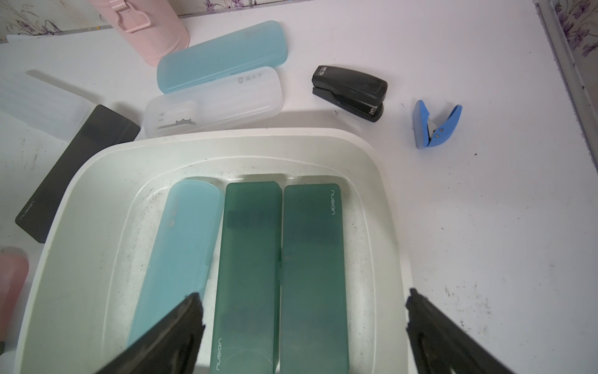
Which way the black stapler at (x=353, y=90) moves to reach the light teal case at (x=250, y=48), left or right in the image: left.
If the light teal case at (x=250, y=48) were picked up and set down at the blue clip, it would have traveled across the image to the right.
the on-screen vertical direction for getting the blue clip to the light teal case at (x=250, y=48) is up
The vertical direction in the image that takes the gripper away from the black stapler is down.
